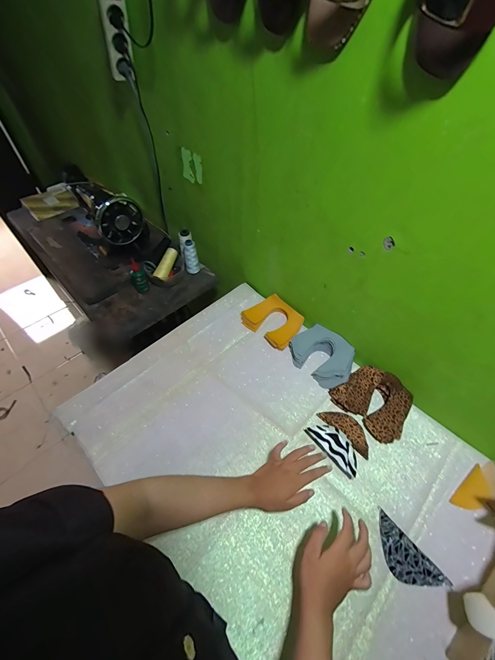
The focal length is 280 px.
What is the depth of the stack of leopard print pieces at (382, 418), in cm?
66.4
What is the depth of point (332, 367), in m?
0.70
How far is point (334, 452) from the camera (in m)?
0.58
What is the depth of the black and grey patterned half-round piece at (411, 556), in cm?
50.1
